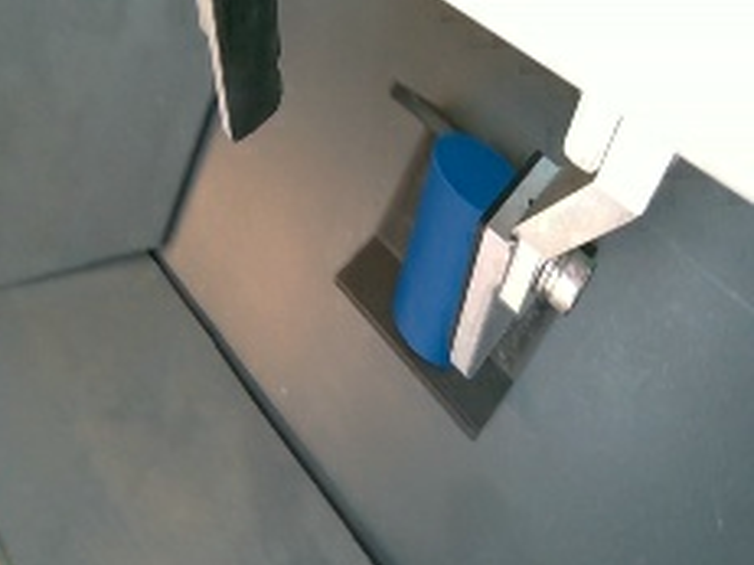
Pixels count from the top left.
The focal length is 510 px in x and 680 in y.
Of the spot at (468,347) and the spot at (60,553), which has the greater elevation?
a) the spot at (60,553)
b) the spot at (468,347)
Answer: b
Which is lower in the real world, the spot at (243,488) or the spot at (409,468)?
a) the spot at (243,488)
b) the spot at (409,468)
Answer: b
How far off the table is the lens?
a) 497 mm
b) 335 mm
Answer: b
